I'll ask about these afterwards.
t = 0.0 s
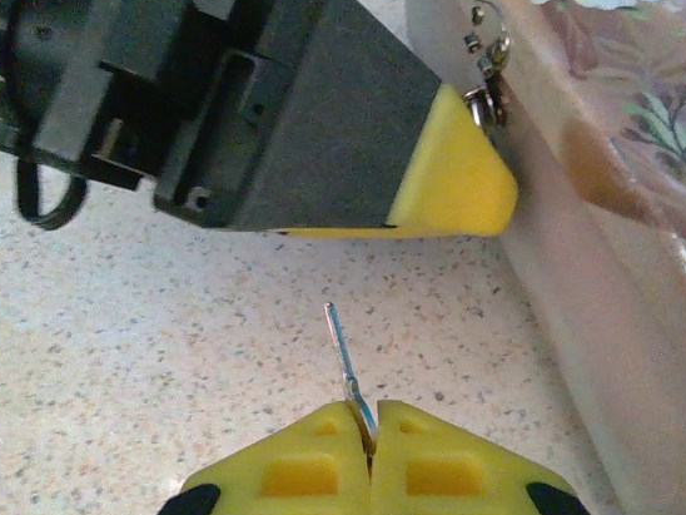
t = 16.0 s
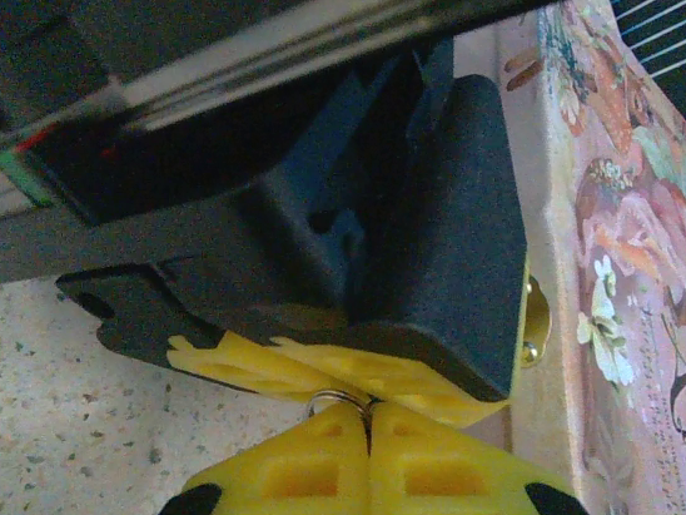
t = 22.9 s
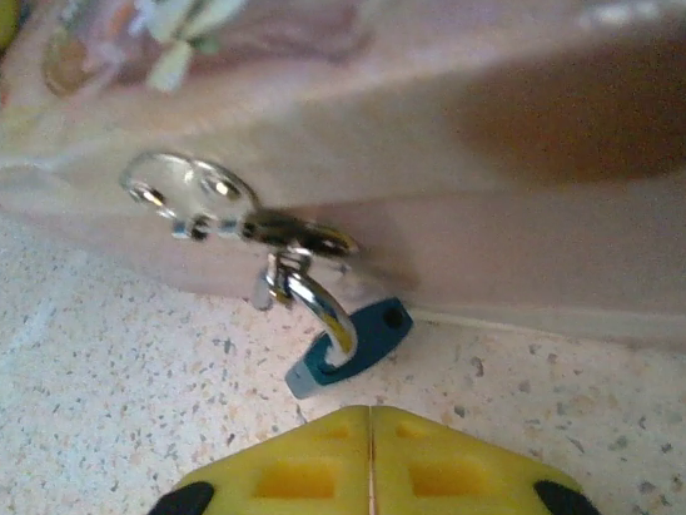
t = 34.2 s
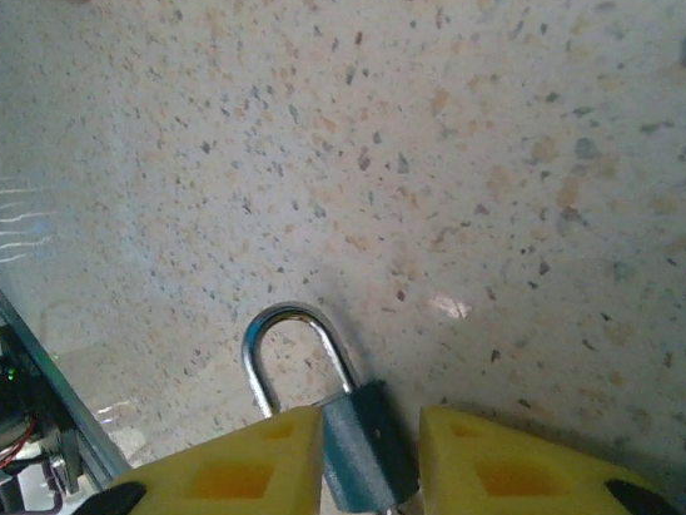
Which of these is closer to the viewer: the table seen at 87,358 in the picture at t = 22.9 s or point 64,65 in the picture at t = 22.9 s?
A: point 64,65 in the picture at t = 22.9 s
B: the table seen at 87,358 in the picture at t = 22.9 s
A
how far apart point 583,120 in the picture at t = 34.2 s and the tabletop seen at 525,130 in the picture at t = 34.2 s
0.9 cm
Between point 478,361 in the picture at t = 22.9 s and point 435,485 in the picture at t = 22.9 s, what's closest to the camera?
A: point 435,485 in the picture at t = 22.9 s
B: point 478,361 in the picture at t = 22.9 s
A
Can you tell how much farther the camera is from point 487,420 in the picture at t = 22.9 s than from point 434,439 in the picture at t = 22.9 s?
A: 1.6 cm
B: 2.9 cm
B
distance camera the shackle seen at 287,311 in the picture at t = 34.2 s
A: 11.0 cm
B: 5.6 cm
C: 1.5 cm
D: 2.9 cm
A
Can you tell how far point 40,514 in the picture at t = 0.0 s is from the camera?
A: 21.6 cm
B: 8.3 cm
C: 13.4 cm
A
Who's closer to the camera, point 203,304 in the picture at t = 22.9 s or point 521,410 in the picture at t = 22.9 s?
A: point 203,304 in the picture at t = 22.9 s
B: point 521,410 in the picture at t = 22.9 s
B
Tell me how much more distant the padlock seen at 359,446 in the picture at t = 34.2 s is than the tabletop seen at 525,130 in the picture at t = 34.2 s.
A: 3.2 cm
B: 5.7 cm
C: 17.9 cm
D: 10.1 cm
A
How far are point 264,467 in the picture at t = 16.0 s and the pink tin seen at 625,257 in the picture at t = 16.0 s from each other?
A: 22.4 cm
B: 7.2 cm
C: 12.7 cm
C
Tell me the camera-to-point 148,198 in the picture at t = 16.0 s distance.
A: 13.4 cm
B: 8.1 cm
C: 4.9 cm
C
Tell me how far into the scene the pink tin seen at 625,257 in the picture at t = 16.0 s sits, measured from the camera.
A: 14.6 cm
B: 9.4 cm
A
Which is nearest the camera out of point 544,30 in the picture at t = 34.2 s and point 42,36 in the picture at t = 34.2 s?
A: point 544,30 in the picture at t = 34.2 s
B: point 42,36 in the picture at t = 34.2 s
A
